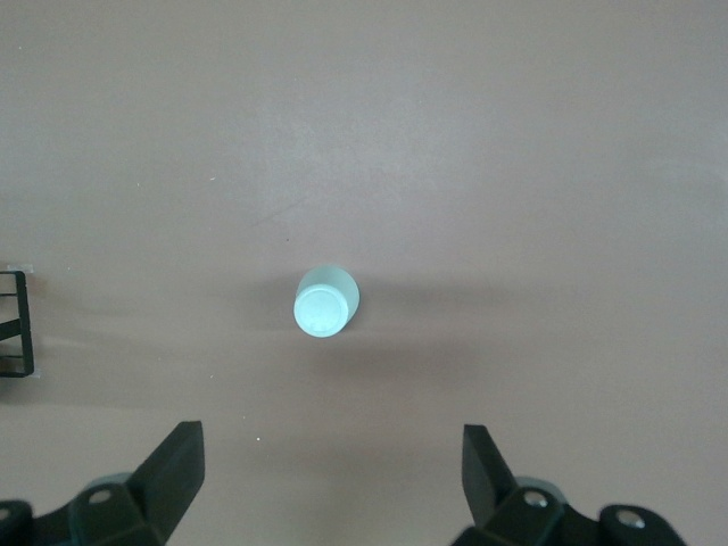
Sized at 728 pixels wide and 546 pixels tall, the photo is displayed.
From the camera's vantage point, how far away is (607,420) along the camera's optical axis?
55.1cm

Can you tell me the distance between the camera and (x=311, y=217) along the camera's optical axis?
0.52 m

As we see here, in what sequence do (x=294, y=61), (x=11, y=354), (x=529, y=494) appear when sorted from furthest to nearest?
(x=11, y=354), (x=294, y=61), (x=529, y=494)

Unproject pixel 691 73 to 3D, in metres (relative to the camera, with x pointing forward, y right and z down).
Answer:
(0.489, 0.363, -0.226)

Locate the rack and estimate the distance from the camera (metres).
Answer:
(14, 324), 0.513 metres

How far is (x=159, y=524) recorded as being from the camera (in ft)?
0.40

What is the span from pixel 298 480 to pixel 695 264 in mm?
558

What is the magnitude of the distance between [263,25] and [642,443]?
0.68 metres

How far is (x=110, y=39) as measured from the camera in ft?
1.61

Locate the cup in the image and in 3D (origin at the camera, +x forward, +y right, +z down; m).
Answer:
(324, 302), at (0.446, -0.043, 0.028)

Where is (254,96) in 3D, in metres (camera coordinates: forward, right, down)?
(0.497, -0.128, -0.203)

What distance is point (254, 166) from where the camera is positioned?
509mm

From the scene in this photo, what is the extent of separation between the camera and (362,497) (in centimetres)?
56.9

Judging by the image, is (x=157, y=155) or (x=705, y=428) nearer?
(x=157, y=155)

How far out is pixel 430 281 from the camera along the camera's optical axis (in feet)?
1.73

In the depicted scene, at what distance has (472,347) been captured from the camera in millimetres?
539

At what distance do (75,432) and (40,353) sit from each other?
0.365 feet

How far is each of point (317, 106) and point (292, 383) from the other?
333mm

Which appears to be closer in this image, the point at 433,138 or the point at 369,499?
the point at 433,138
